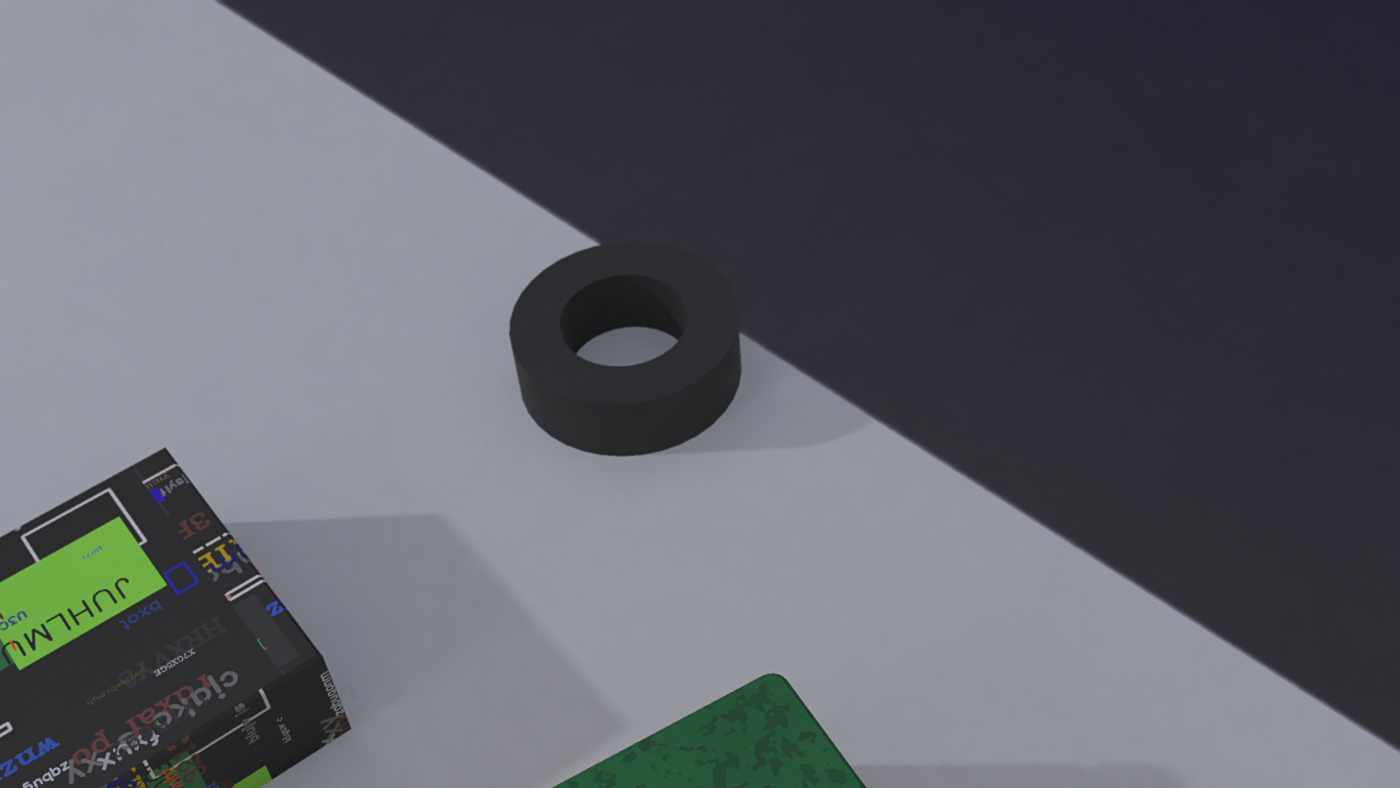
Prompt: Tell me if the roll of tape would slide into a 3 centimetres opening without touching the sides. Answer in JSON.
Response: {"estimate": false}

